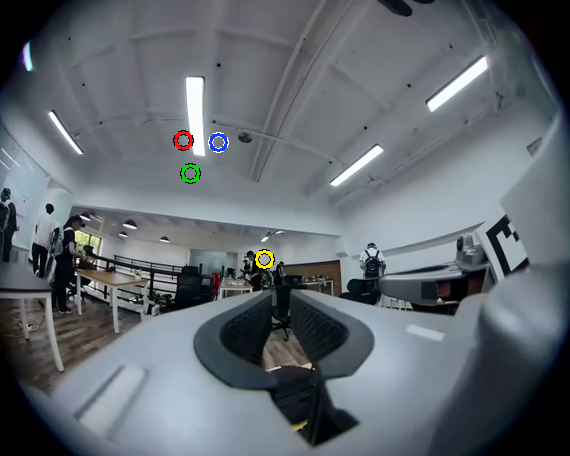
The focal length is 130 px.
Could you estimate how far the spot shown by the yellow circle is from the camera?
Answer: 5.44 meters
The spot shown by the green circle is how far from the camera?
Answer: 2.86 meters
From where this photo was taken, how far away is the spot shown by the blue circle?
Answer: 2.51 meters
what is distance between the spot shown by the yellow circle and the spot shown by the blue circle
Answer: 4.42 meters
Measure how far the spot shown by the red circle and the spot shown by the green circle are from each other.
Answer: 0.82 meters
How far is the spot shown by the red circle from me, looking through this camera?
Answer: 2.32 meters
